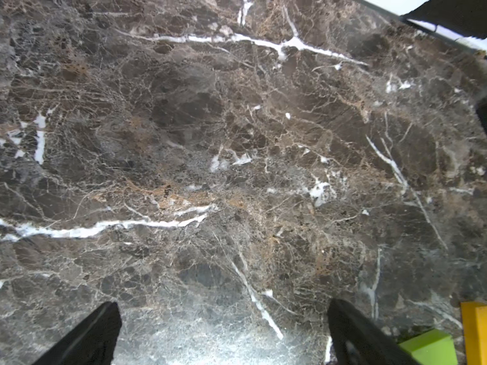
Q: Give the sideways, vertical and forward/back distances from the fingertips to the shorter green block.
A. right: 22.0 cm / up: 15.5 cm / forward: 6.8 cm B. left: 22.0 cm / down: 15.5 cm / forward: 6.8 cm C. right: 22.0 cm / down: 15.5 cm / forward: 6.8 cm D. left: 22.0 cm / up: 15.5 cm / forward: 6.8 cm
A: C.
Q: Along the gripper's forward direction, how far do the fingertips have left to the orange bar @ (477, 312)?
A. 2.5 cm B. 9.9 cm C. 19.7 cm D. 5.0 cm
A: B.
Q: What planar move lines the claw up with the orange bar @ (477, 312), no forward motion?
A. right: 29.8 cm / down: 14.6 cm B. right: 29.8 cm / up: 14.6 cm C. left: 29.8 cm / down: 14.6 cm D. left: 29.8 cm / up: 14.6 cm
A: A.
